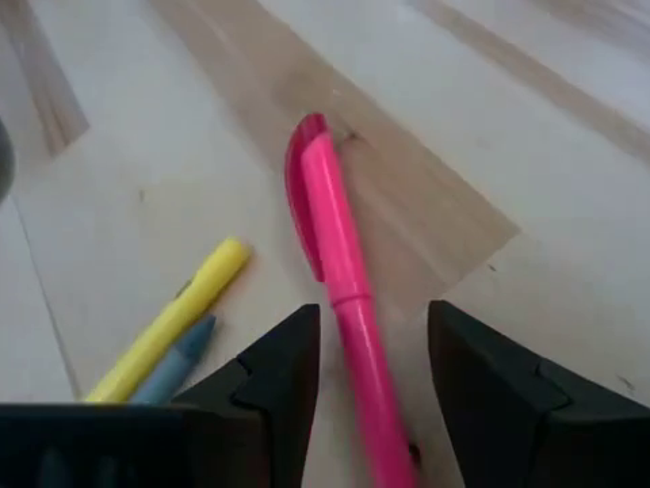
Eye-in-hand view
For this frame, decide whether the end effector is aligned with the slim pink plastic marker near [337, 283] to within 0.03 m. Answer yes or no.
yes
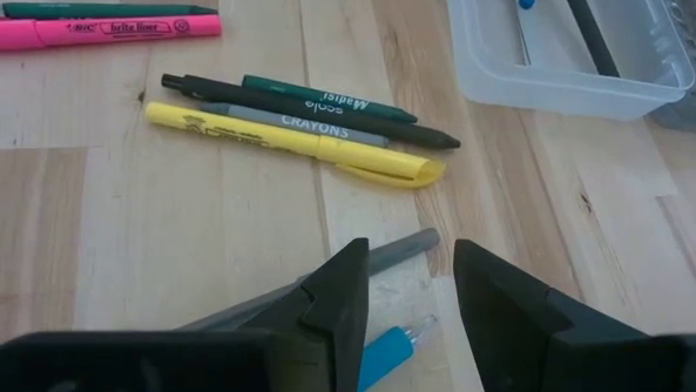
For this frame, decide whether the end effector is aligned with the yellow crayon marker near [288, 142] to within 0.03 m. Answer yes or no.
no
